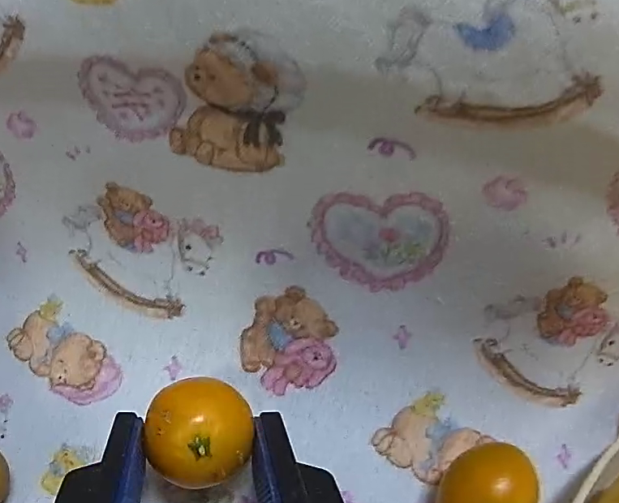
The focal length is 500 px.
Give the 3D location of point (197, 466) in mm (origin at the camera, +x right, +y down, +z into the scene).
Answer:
(-23, 47, 99)

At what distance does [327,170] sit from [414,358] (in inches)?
2.44

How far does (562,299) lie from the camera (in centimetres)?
12.3

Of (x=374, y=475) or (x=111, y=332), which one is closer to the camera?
(x=374, y=475)

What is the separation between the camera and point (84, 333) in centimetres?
15.3

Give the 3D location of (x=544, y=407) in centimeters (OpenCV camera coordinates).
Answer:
(7.6, 4.5, 13.8)

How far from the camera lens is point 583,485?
0.336ft

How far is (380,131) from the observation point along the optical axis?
106mm

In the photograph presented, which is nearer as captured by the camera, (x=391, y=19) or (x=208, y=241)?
(x=391, y=19)

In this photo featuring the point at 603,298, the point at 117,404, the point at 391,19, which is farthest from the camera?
the point at 117,404

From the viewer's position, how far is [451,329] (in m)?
0.14

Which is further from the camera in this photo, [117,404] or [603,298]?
[117,404]

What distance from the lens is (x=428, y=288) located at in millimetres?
132

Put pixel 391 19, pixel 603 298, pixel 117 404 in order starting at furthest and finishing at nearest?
pixel 117 404 > pixel 603 298 > pixel 391 19

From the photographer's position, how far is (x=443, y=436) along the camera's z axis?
0.454 ft

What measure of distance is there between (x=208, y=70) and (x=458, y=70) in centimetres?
5.3

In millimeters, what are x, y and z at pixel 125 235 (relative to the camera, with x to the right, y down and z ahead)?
(-55, -5, 142)

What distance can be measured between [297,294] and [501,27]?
8.9cm

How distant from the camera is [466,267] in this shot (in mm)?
125

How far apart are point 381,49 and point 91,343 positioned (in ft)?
0.41

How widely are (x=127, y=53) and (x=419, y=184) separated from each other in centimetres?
7.3

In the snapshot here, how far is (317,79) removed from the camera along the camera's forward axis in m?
0.10

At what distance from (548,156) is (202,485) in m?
0.11
